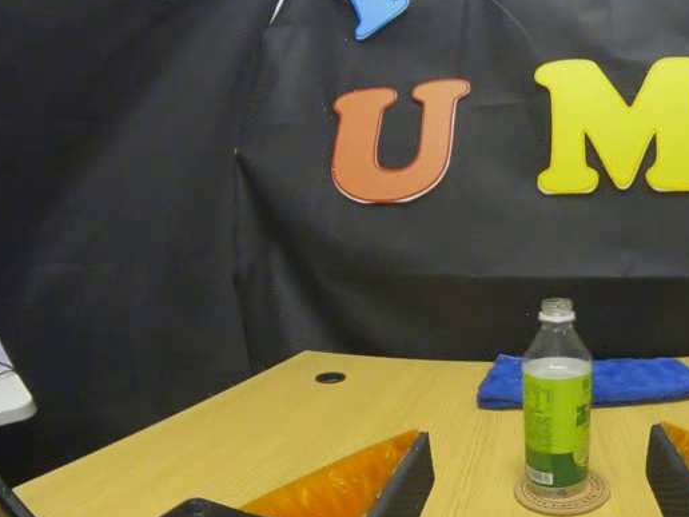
The distance between the lens and point (593,144) is 60.1cm.
The distance between the lens and point (538,23) is 66.4cm.
Of point (302,103) and point (577,124), the shallower in depth is point (577,124).
Point (496,189) has a depth from the camera of 69.0cm.
Along the camera's viewing axis, point (485,474) is 34.2cm out.
Measured point to point, point (302,103) and point (496,189) are 52.5cm apart.
As far as I can tell, point (366,34) is 90.6cm from the camera.
